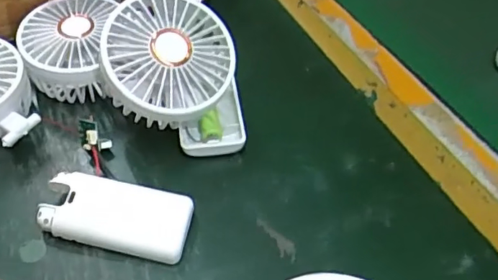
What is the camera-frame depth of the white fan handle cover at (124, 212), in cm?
32.9
